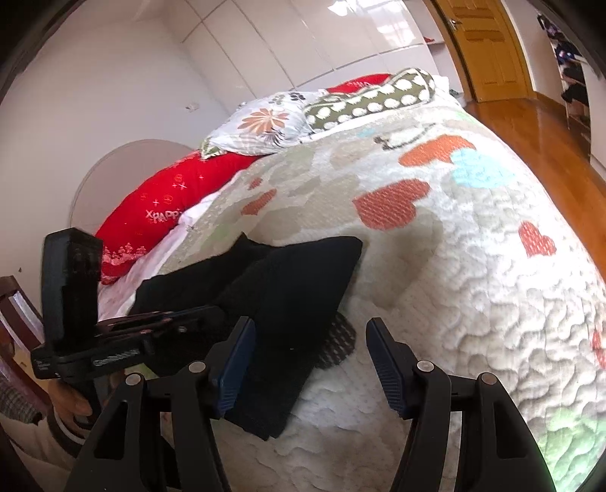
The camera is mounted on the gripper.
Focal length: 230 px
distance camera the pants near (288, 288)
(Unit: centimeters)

21.6 centimeters.

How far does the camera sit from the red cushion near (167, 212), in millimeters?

804 millimeters.

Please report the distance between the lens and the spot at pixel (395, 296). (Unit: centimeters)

17.3 centimeters.

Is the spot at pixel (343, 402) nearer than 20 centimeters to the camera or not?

Yes.

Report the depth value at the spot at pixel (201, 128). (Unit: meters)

1.873 meters.

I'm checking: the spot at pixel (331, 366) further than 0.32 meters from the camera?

No.

